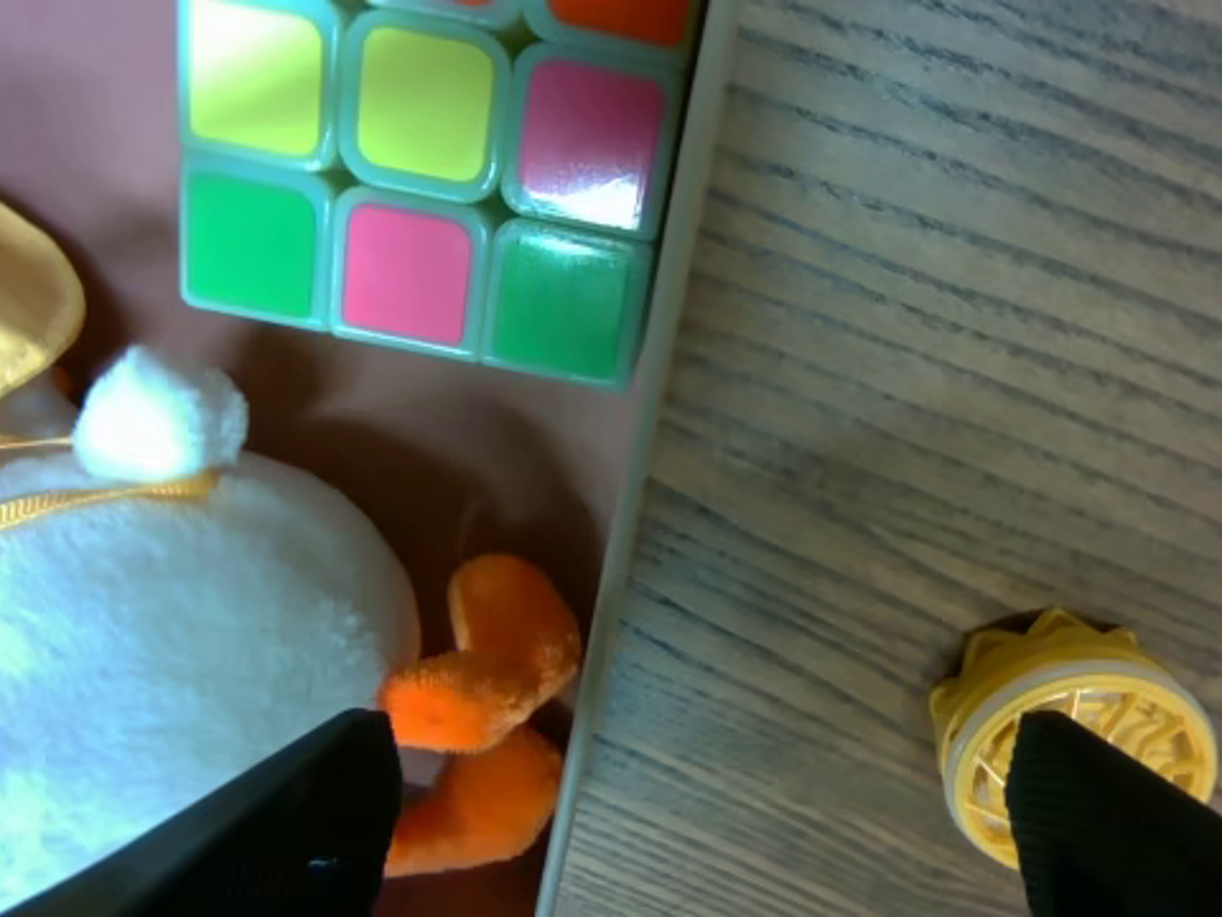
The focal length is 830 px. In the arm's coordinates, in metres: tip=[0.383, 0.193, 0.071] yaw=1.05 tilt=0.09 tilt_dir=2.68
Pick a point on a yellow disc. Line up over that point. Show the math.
Yellow disc: at (1073, 671)
Where the gripper would land: (694, 497)
Gap right in the picture ≈ 0.071 m
Gap up in the picture ≈ -0.025 m
Picture right, in the arm's axes = (cos(yaw), sin(yaw)) = (cos(1.05), sin(1.05)) = (0.498, 0.867)
Picture up, in the arm's axes = (-sin(yaw), cos(yaw)) = (-0.867, 0.498)
Move = gap right × picture right + gap up × picture up = 0.071 × (0.498, 0.867) + (-0.025) × (-0.867, 0.498) = (0.057, 0.049) m
New position = tip + move = (0.383, 0.193) + (0.057, 0.049) = (0.440, 0.242) m
Distance to move = √(0.057² + 0.049²) = 0.075 m
Lined up to begin with (within 0.02 m)? 0.075 ≥ 0.02, so no
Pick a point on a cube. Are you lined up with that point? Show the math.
Cube: at (253, 207)
Where the gripper would land: (694, 497)
Gap right in the picture ≈ -0.055 m
Gap up in the picture ≈ 0.060 m
Picture right, in the arm's axes = (cos(yaw), sin(yaw)) = (cos(1.05), sin(1.05)) = (0.498, 0.867)
Picture up, in the arm's axes = (-sin(yaw), cos(yaw)) = (-0.867, 0.498)
Move = gap right × picture right + gap up × picture up = -0.055 × (0.498, 0.867) + 0.060 × (-0.867, 0.498) = (-0.079, -0.018) m
New position = tip + move = (0.383, 0.193) + (-0.079, -0.018) = (0.304, 0.175) m
Distance to move = √((-0.079)² + (-0.018)²) = 0.081 m
Lined up (within 0.02 m)? 0.081 ≥ 0.02, so no
